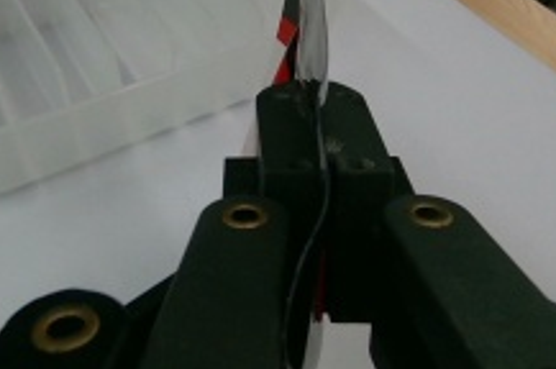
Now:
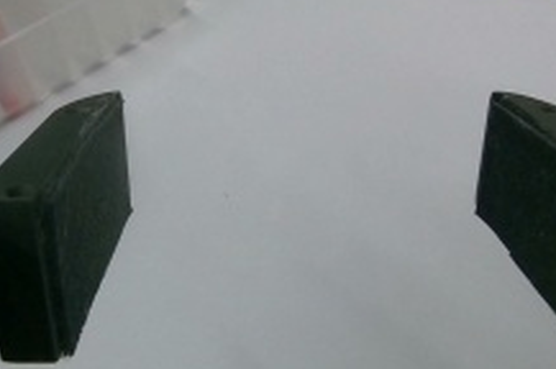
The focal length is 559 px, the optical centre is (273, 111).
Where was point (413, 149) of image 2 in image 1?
out of view
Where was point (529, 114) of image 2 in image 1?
on the gripper
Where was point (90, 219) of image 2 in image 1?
on the gripper
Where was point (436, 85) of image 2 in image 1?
out of view
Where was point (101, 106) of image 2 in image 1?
on the gripper
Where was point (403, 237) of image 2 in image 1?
out of view
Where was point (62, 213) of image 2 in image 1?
on the gripper
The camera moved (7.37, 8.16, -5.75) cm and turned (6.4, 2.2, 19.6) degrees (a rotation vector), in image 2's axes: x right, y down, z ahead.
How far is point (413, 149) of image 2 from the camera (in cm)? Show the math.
In image 1: out of view, so can't triangulate
Depth by eye ≈ 26.4 cm
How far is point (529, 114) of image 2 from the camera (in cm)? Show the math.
In image 1: it moves with the camera, so can't triangulate
Depth by eye ≈ 9.0 cm
